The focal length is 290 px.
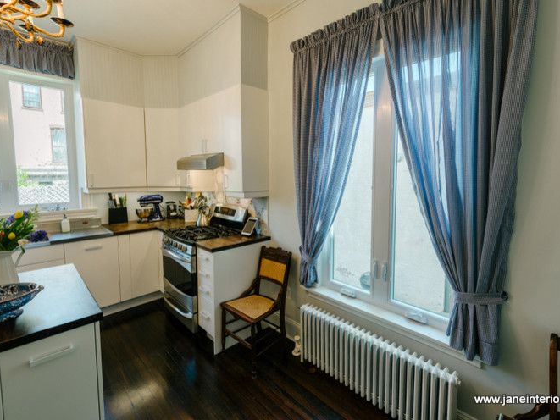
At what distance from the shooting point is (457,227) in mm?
1523

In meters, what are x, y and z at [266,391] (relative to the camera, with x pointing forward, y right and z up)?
(2.12, -0.09, -1.33)

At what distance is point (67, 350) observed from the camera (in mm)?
1305

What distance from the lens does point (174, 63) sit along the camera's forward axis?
3606 mm

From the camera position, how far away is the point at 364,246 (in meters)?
2.25

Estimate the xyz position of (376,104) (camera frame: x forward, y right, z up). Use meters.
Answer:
(2.01, 0.68, 0.74)

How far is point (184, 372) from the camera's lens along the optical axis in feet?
7.78

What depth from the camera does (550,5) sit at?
4.15ft

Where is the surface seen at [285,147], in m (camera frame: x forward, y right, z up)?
(2.68, 0.05, 0.57)

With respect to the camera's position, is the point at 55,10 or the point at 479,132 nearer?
the point at 479,132

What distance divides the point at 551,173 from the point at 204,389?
8.27ft

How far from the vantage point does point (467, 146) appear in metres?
1.45

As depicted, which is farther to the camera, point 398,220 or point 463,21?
point 398,220

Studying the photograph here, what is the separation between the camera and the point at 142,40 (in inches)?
125

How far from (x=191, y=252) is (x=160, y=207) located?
1.62 m

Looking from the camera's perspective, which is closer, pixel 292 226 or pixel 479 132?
pixel 479 132

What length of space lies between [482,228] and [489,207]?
0.39 ft

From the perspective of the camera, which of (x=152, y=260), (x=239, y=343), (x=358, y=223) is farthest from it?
(x=152, y=260)

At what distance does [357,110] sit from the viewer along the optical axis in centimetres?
200

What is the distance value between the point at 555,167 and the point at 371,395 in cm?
172

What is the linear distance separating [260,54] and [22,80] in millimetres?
2613

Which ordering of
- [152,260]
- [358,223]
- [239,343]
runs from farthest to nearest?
[152,260] → [239,343] → [358,223]

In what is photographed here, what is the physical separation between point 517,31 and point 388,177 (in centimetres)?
98
